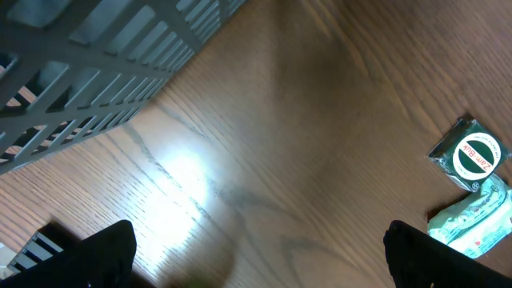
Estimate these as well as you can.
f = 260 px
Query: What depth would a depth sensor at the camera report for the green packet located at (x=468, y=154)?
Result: Around 29.8 centimetres.
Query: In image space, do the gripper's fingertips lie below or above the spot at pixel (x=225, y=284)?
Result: Above.
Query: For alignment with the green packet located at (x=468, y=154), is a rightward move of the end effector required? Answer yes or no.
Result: Yes.
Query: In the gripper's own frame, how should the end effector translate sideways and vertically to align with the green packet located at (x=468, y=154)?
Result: Right: 24.4 centimetres, then down: 6.9 centimetres.
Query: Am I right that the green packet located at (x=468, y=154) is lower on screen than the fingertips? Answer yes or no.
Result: No.
